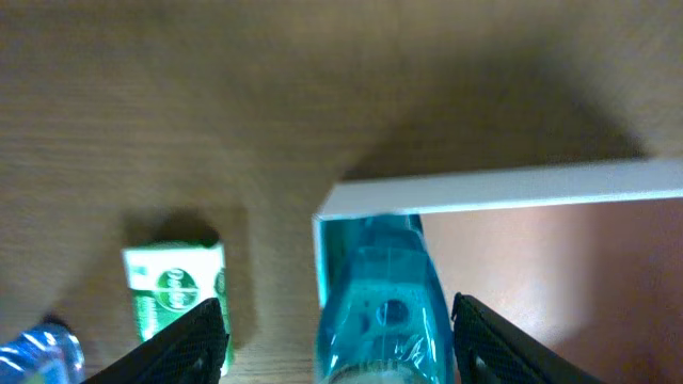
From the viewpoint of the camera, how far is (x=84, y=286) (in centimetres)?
24.9

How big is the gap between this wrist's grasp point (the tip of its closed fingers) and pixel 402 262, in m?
0.03

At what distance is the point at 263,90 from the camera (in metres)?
0.22

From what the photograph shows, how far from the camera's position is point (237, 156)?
0.742 feet

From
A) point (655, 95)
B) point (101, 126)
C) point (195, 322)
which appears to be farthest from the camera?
point (101, 126)

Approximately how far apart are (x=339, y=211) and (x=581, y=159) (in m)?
0.17

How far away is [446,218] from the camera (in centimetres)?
22.4

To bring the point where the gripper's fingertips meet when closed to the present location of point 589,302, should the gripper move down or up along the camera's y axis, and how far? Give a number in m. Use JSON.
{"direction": "down", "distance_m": 0.038}

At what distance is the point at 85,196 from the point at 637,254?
367 millimetres

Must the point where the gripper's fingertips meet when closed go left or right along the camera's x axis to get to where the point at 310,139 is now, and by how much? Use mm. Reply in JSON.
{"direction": "left", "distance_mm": 20}

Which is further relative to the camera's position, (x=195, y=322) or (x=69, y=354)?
(x=69, y=354)

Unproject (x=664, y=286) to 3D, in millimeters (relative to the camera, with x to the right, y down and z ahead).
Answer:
(204, 59, 217)

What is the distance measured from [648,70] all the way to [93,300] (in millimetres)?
395

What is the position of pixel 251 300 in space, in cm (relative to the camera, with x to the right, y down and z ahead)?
(-6.3, 7.5, 24.0)

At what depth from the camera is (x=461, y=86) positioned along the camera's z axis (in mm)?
209

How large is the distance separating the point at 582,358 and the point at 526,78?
0.614 ft

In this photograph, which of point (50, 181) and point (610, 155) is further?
point (50, 181)

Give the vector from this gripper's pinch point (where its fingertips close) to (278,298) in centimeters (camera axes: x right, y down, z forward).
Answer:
(-4.4, 3.9, 14.3)

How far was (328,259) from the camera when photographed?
138 millimetres

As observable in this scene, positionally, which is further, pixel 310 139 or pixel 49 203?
pixel 49 203

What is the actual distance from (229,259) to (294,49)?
14.4cm

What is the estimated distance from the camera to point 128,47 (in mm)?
222

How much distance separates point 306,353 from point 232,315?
0.194ft

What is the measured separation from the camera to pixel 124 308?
0.818 ft

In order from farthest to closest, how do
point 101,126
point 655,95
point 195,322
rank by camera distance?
point 101,126 > point 655,95 > point 195,322

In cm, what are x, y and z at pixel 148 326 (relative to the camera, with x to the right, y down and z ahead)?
(-12.2, 8.5, 21.7)

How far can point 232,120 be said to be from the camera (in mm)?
223
